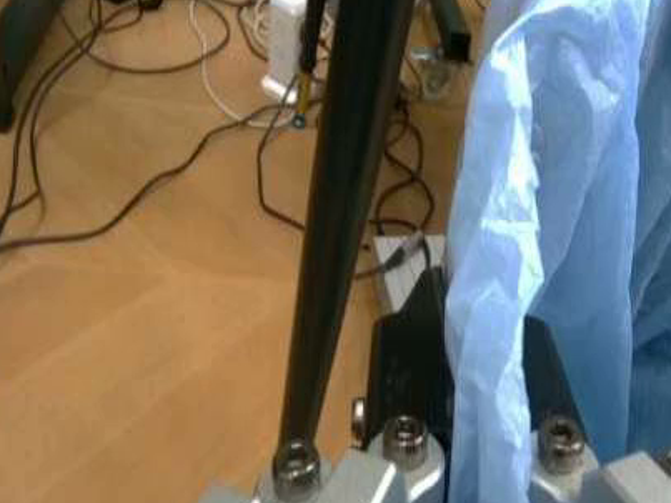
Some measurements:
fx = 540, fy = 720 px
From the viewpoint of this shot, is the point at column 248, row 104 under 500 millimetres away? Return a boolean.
False

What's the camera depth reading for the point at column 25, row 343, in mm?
762

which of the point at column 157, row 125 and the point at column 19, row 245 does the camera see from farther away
point at column 157, row 125

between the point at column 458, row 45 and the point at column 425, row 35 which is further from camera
point at column 425, row 35

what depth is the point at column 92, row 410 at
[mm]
709

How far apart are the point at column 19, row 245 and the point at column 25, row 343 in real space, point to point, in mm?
160

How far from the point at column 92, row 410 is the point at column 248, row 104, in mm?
638

